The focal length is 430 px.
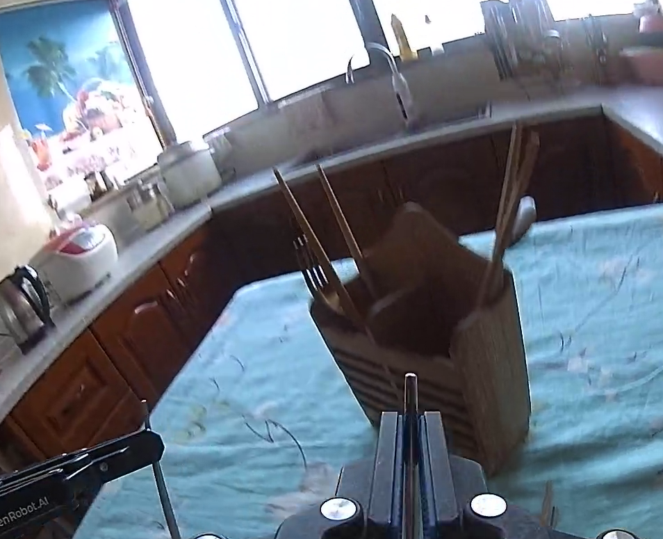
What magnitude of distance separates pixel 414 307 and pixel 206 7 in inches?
92.68

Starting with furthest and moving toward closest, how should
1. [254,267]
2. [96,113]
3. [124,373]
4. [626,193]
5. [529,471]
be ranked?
[96,113] → [254,267] → [124,373] → [626,193] → [529,471]

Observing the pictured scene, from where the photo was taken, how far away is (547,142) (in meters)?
1.118

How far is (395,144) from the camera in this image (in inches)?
51.94

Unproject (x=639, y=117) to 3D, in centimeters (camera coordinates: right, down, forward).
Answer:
(70.2, -38.6, 77.5)

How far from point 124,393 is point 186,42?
6.268 feet

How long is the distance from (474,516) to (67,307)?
1.524 m

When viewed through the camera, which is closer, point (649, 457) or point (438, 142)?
point (649, 457)

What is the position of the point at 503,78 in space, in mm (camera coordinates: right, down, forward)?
(609, -733, 1403)

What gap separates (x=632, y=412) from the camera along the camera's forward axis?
0.853ft

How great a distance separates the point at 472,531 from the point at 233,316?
0.698 metres

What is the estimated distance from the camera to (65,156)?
1.745m

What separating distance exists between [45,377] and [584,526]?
3.843 ft

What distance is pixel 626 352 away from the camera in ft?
1.028

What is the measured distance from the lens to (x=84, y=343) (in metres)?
1.062

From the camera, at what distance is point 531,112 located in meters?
1.139

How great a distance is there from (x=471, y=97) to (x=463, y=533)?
1778 mm

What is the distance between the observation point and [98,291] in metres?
1.243

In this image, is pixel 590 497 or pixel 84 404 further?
pixel 84 404

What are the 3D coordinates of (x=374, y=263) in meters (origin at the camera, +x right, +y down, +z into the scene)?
(0.035, -0.005, 0.346)

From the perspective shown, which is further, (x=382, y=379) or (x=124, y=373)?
(x=124, y=373)

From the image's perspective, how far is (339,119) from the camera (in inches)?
73.08

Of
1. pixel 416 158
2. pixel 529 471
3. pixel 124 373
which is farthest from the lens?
pixel 416 158
